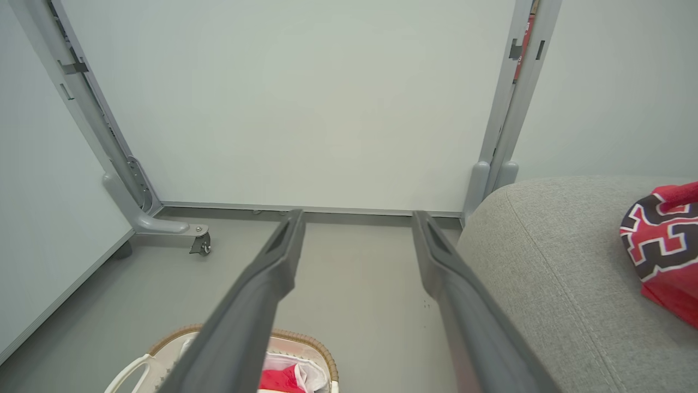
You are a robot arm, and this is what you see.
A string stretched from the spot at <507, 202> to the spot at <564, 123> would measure 14.2 inches.
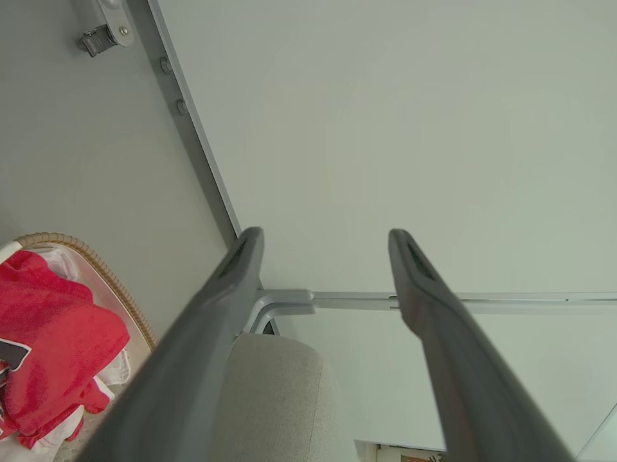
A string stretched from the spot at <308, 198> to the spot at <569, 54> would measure 21.5 inches.
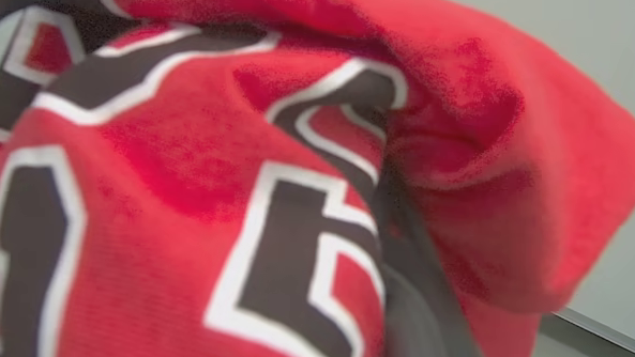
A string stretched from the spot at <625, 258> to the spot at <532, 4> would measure 12.2 inches.
